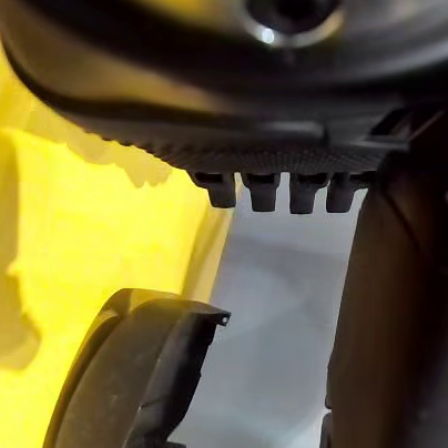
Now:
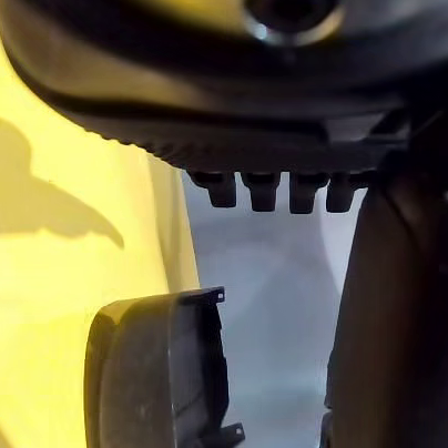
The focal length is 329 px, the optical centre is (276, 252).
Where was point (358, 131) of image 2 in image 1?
on the gripper
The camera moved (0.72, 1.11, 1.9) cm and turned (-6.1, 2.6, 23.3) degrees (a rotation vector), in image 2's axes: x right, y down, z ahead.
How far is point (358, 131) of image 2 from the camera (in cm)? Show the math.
Same point in image 1: it moves with the camera, so can't triangulate
Depth by eye: about 5.2 cm
